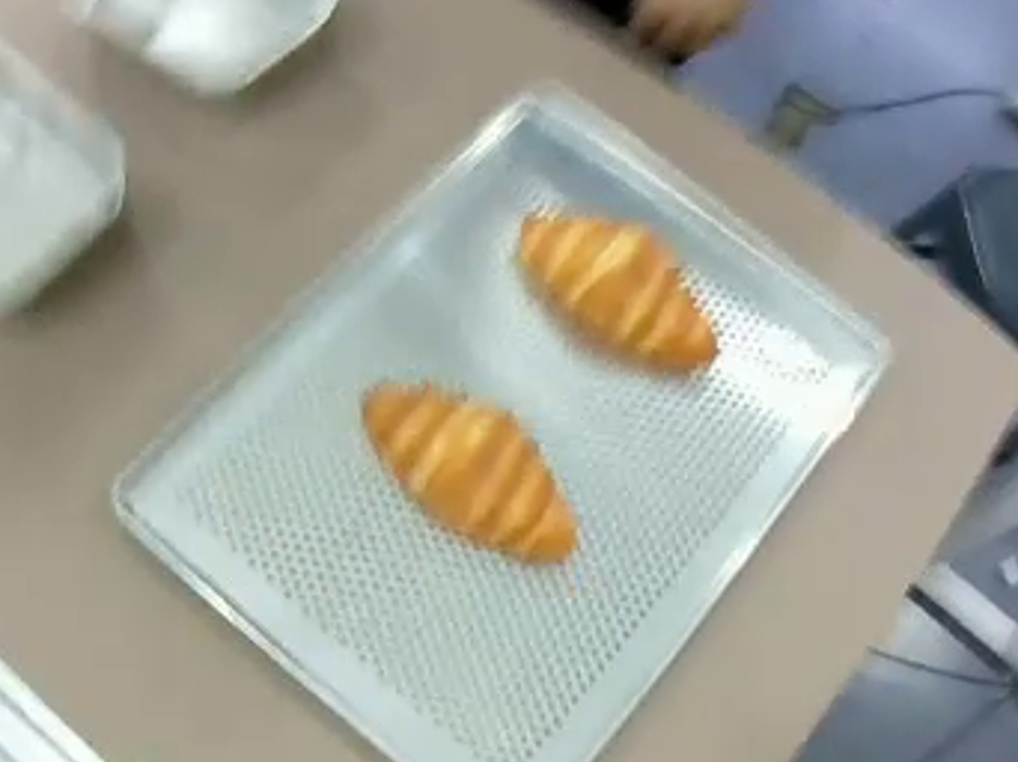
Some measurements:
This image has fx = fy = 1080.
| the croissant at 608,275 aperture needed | 2.8 inches. |
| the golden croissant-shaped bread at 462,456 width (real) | 2.7 inches. |
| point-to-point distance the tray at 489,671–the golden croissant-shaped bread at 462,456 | 4.8 inches. |
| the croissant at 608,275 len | 5.4 inches. |
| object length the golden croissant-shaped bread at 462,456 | 5.6 inches. |
